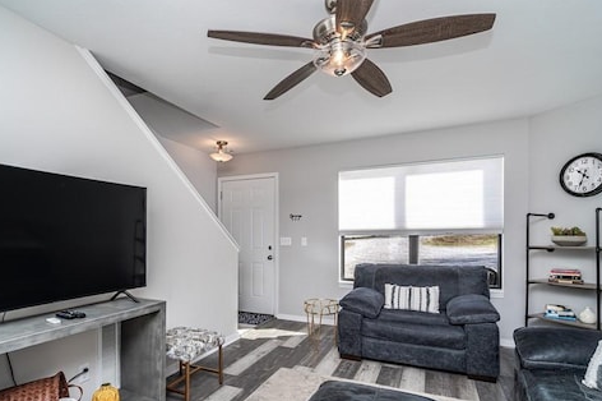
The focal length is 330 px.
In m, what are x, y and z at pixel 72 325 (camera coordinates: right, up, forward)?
(-1.24, -0.67, 1.60)

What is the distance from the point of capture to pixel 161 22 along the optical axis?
81.7 inches

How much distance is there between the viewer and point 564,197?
12.2 feet

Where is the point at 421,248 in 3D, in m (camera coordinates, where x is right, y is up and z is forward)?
(1.53, -0.64, 4.40)

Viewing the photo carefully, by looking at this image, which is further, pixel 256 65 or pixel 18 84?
pixel 256 65

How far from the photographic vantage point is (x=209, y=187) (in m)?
5.44

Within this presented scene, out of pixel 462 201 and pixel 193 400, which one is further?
pixel 462 201

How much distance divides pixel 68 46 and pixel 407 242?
407 cm

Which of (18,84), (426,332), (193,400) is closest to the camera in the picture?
(18,84)

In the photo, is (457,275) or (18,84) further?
(457,275)

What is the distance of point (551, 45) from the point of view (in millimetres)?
2544

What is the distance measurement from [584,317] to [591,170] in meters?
1.42

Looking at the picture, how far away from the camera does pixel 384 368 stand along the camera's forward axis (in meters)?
3.13

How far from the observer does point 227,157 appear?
442 cm

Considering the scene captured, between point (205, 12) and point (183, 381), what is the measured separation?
2705 mm

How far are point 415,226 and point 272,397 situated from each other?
111 inches

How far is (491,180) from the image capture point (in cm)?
415

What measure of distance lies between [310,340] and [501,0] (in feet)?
11.4

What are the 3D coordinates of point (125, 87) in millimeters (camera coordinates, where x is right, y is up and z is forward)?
(-1731, 1093, 3171)

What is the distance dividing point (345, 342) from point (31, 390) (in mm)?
2606

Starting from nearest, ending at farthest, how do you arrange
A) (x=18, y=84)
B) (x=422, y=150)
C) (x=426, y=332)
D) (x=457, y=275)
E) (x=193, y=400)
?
(x=18, y=84) → (x=193, y=400) → (x=426, y=332) → (x=457, y=275) → (x=422, y=150)

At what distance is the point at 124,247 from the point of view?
2.20 meters

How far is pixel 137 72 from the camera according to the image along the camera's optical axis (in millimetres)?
2676
